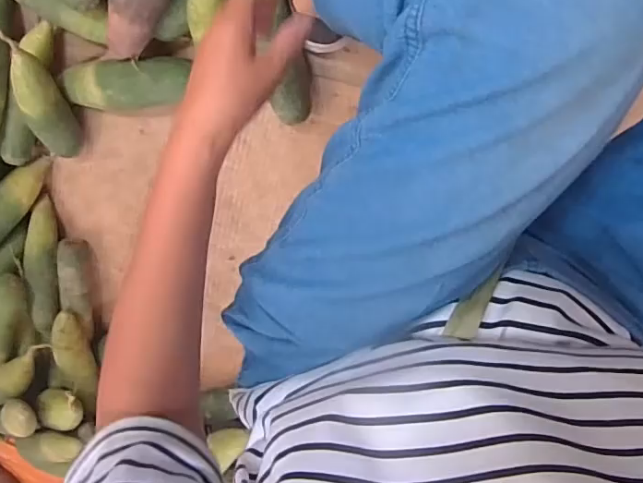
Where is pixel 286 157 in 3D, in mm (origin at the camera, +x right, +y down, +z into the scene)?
(-43, -101, 686)

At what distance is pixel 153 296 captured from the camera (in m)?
0.35

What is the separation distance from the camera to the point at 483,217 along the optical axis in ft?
0.85

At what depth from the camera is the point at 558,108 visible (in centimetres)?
21.4

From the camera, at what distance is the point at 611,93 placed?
21.1 cm

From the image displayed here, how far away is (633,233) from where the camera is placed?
15.11 inches

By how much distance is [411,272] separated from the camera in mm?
301

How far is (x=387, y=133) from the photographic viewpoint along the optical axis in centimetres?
28.0

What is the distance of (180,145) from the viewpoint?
35.2 cm

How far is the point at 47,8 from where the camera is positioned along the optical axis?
23.19 inches
